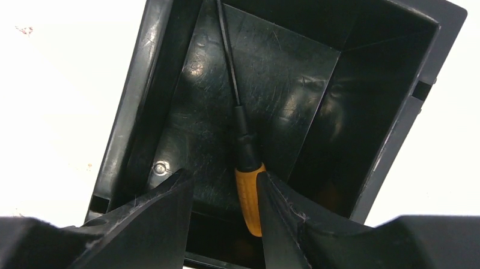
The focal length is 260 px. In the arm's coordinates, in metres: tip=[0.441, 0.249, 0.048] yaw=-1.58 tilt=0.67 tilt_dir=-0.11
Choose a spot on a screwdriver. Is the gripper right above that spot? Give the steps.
Screwdriver: pixel (249, 167)
Spot straight below the gripper: (220, 158)
Offset right in the picture ≈ 0.017 m
Offset up in the picture ≈ 0.000 m
Picture right, in the arm's axes = (cos(yaw), sin(yaw)) = (cos(-1.58), sin(-1.58)) = (-0.009, -1.000)
Picture up, in the arm's axes = (-sin(yaw), cos(yaw)) = (1.000, -0.009)
Move = offset right · picture right + offset up · picture up = 0.017 · (-0.009, -1.000) + 0.000 · (1.000, -0.009) = (0.000, -0.017) m
New position = tip + move = (0.441, 0.249) + (0.000, -0.017) = (0.441, 0.232) m
Distance to move = √(0.000² + (-0.017)²) = 0.017 m
Lined up (within 0.02 m)? 0.017 < 0.02, so yes
